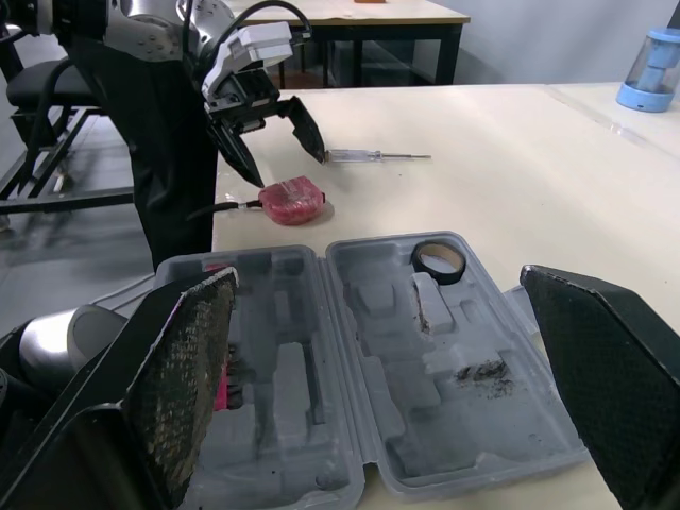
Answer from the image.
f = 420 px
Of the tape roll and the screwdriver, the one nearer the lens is the tape roll.
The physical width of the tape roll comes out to 41 mm.
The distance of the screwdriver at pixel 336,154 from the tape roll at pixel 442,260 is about 218 mm.
